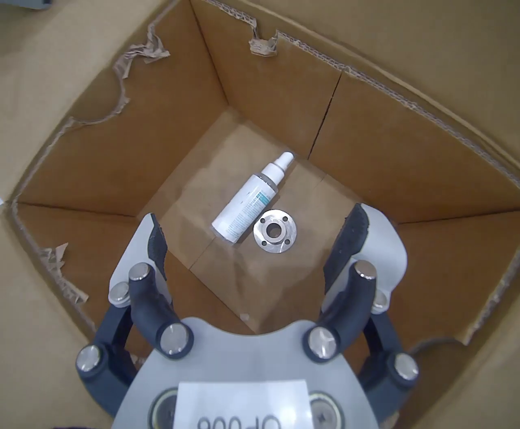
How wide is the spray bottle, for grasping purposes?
0.039m
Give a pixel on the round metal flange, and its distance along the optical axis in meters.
276,230, 0.261m
